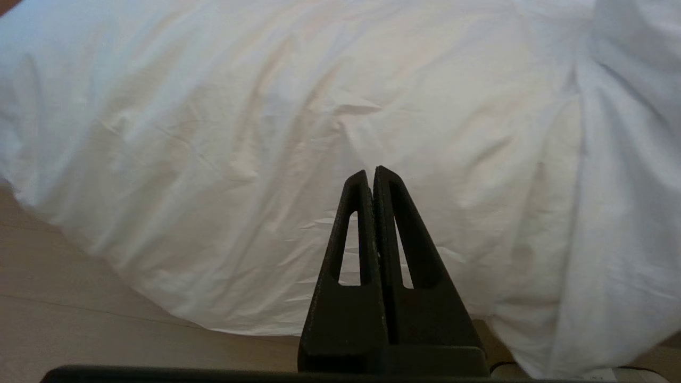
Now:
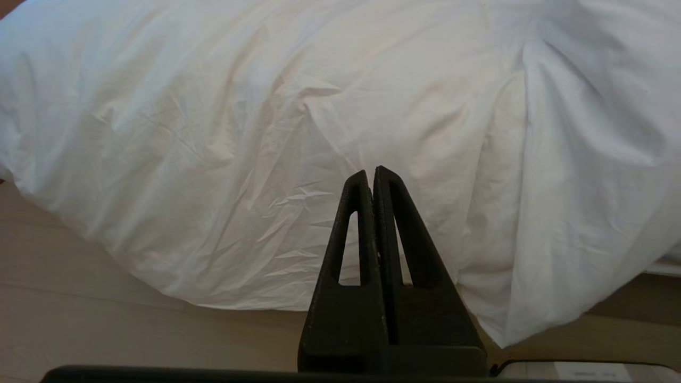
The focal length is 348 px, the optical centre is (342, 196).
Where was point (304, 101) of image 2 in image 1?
[340, 119]
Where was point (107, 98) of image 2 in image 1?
[119, 106]
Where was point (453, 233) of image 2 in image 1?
[496, 265]
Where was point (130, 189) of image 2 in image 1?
[141, 205]
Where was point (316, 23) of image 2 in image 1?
[351, 33]
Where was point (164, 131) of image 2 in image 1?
[182, 145]
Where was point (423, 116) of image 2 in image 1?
[472, 140]
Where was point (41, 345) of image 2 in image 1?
[34, 359]
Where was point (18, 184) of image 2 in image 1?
[17, 196]
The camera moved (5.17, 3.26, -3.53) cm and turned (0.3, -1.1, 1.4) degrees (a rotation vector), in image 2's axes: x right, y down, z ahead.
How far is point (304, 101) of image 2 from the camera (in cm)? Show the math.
Match in image 1: (340, 119)
Lens distortion: small
With the camera's turn undone = (340, 119) rotated by (-0.3, 1.1, -1.4) degrees = (345, 121)
Disparity in x = 345 - 304 = 41 px
Pixels from centre = 345 - 342 = 3 px
Depth = (focal length * move right - pixels from centre * move ahead) / disparity = (348 * 5.17 - 3 * (-3.53)) / 41 = (1799.16 - (-10.59)) / 41 = 1809.75 / 41 = 44.1 cm
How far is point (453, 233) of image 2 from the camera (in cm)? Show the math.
Match in image 1: (496, 265)
Lens distortion: small
With the camera's turn undone = (496, 265) rotated by (-0.3, 1.1, -1.4) degrees = (506, 264)
Disparity in x = 506 - 453 = 53 px
Pixels from centre = 506 - 342 = 164 px
Depth = (focal length * move right - pixels from centre * move ahead) / disparity = (348 * 5.17 - 164 * (-3.53)) / 53 = (1799.16 - (-578.92)) / 53 = 2378.08 / 53 = 44.9 cm
